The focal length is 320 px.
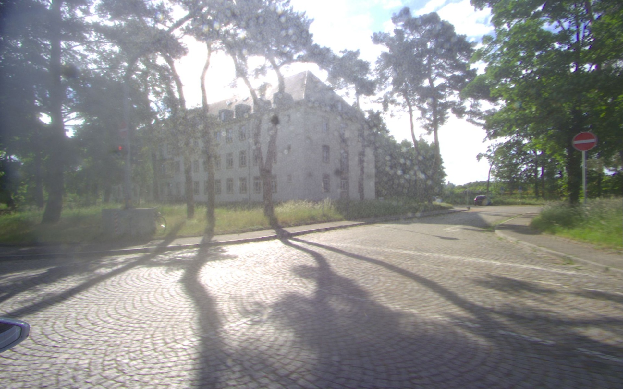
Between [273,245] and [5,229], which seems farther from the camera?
[5,229]

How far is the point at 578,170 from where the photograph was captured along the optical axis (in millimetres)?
14359

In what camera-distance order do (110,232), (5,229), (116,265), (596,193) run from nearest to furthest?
(116,265) → (110,232) → (5,229) → (596,193)

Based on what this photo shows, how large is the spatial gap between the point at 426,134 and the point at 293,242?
3319 cm

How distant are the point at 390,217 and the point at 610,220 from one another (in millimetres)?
13286

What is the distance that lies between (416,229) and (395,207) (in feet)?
39.6

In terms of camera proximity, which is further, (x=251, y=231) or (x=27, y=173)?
(x=27, y=173)

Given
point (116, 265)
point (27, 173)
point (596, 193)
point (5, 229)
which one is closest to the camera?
point (116, 265)

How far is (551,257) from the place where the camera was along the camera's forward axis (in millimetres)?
8333

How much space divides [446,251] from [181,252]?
760 cm

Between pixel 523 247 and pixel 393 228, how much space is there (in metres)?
5.80

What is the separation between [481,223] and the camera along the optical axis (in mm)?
18384

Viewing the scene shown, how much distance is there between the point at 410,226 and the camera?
16.2 metres

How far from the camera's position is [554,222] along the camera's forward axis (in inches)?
491

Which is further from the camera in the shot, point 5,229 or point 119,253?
point 5,229

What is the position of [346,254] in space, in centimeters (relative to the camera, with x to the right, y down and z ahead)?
(88, 136, 828)

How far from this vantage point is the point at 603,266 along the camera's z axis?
6694 millimetres

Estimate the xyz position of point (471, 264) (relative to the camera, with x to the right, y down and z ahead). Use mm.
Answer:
(3659, 1399, 7289)

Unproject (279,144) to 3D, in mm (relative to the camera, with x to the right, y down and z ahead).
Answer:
(-3983, -6598, 39224)

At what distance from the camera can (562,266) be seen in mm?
7200

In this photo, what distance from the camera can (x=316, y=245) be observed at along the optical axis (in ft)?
33.6

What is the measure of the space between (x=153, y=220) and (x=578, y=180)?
60.0ft

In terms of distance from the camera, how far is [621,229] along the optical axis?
852 cm
